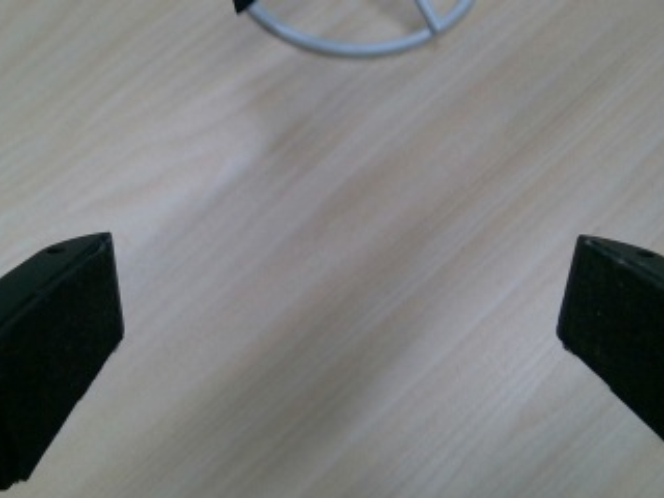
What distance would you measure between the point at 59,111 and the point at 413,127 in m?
0.169

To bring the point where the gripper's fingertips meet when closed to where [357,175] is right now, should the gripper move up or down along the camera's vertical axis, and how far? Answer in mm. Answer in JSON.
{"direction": "up", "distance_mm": 36}

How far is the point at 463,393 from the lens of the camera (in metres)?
0.184

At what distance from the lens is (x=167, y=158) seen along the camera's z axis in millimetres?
204

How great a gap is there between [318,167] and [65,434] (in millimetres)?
152

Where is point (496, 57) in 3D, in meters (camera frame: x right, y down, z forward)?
(0.082, -0.095, 0.227)

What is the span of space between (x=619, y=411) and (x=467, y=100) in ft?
0.491

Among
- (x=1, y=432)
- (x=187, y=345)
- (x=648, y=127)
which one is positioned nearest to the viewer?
(x=1, y=432)

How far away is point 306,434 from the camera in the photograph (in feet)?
0.578

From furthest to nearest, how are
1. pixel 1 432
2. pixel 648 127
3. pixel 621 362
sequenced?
pixel 648 127
pixel 621 362
pixel 1 432

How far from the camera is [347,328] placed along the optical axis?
188mm

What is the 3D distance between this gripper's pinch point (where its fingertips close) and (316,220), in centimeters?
9.0

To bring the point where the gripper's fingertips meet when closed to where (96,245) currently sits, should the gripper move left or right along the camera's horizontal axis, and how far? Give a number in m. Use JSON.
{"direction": "left", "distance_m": 0.049}

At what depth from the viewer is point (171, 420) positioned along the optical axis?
175mm

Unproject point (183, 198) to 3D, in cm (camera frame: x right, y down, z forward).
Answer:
(-6.7, -2.3, 19.9)

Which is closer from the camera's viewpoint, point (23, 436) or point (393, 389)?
point (23, 436)

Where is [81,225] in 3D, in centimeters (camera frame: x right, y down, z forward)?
(-11.1, -1.1, 19.4)

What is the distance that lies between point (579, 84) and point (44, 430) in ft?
0.831

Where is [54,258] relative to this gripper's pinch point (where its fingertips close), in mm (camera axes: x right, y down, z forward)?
(-53, 0, -36)

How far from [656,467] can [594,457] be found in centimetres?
2.4

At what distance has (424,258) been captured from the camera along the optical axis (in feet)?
0.649

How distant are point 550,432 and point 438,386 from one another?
0.047 m

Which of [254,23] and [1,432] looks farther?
[254,23]

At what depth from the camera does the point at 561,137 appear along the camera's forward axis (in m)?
0.217

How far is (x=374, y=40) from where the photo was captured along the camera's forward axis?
22.5 cm

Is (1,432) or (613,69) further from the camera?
(613,69)

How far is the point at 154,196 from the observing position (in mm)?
199
